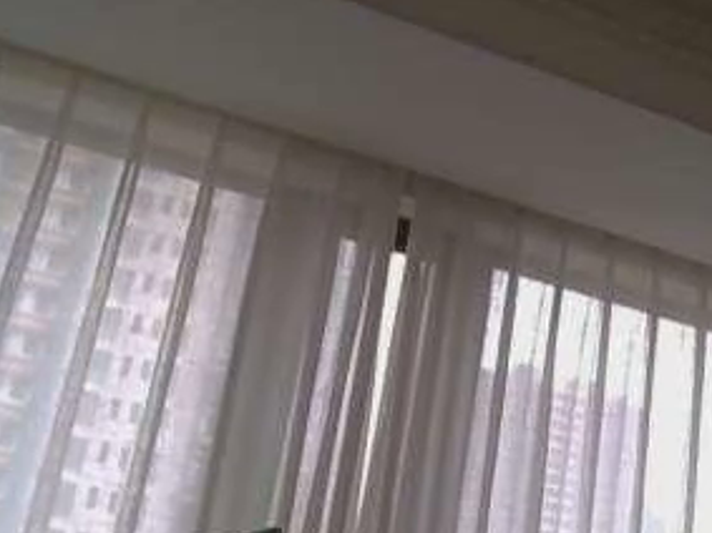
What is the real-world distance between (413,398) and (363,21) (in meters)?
1.112

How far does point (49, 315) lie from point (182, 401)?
375 mm

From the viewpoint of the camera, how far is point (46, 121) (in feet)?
8.519

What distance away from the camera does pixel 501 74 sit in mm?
2084

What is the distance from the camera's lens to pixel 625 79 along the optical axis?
2.094m

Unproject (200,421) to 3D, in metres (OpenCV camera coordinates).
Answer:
(-0.382, 0.385, 2.506)

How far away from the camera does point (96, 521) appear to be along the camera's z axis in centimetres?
236.6

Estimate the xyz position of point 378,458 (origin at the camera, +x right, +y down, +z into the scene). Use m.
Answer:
(0.063, 0.510, 2.625)

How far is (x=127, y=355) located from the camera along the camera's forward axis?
2.495 metres

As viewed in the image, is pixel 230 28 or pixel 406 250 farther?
pixel 406 250

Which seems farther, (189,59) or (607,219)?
(607,219)

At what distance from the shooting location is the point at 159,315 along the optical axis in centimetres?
254.9

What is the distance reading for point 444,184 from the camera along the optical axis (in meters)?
2.923

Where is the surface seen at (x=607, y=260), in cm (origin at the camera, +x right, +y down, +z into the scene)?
(78.2, -2.1, 302.7)

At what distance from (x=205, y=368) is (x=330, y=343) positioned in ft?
1.128

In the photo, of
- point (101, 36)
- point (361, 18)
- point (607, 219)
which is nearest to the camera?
point (361, 18)

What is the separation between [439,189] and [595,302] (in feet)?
1.934

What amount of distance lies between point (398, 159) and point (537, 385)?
2.533 ft

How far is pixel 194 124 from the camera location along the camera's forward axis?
8.914 feet

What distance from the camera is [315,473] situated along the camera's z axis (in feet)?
8.389

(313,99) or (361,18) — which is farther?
(313,99)

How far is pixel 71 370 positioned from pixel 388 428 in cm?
81.5

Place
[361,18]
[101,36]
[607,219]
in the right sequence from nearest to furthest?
[361,18], [101,36], [607,219]
